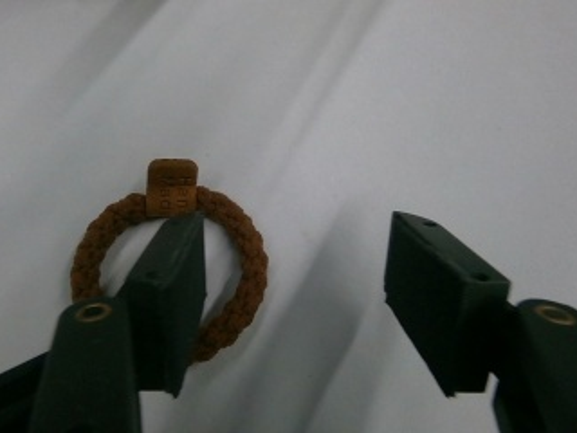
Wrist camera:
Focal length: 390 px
square brown tag pixel	[172, 186]
viewer distance to the spot at [352, 85]	15.0 cm
